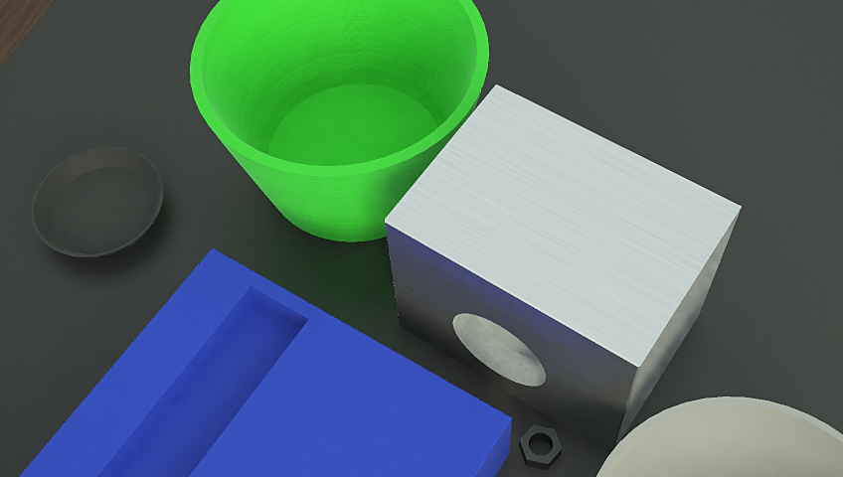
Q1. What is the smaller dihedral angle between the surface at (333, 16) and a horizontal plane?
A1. ~77 deg

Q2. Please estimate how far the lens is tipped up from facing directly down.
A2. ~31 deg

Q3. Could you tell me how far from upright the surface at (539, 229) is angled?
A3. ~90 deg

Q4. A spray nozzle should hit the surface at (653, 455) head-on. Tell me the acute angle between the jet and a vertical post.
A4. ~69 deg

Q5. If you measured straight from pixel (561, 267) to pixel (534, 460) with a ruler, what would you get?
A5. ~8 cm

